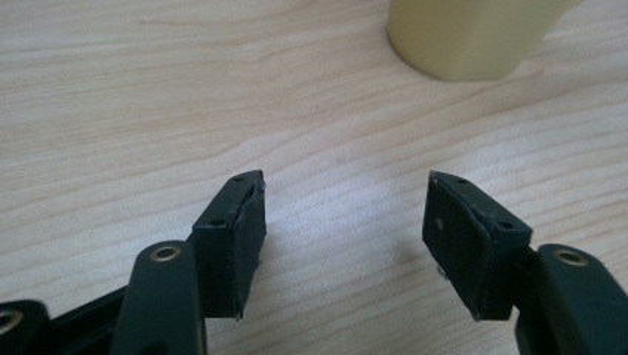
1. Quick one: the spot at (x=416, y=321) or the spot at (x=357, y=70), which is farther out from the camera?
the spot at (x=357, y=70)
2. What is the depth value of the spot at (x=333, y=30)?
17.4 cm
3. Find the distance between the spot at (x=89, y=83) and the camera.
14.5 cm
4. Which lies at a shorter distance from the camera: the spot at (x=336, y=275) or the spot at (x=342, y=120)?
the spot at (x=336, y=275)
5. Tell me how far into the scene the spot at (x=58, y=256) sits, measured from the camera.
10.5 cm
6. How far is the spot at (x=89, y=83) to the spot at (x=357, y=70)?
12.5 cm
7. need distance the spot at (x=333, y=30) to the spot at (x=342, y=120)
6.4 cm
